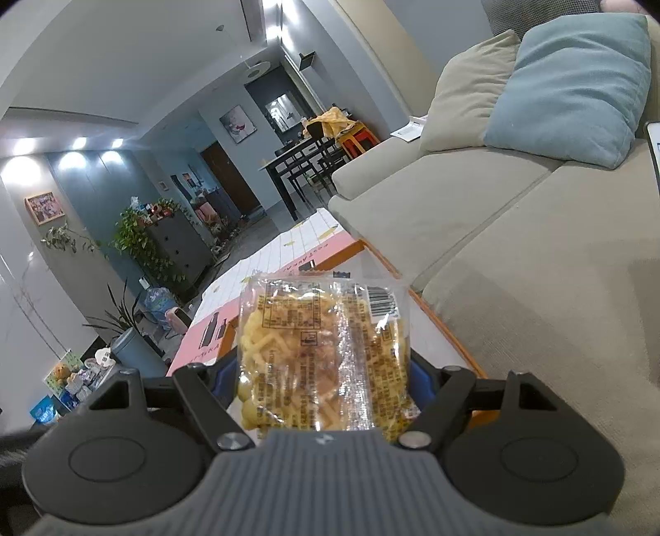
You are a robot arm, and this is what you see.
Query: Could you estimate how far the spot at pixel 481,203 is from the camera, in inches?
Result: 20.7 in
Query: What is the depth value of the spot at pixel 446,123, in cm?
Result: 84.3 cm
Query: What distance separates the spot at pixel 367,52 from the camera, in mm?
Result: 2163 mm
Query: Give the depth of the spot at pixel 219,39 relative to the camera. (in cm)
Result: 298.7 cm
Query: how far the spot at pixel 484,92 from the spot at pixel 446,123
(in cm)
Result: 17.2 cm
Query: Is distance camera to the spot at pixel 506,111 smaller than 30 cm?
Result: no
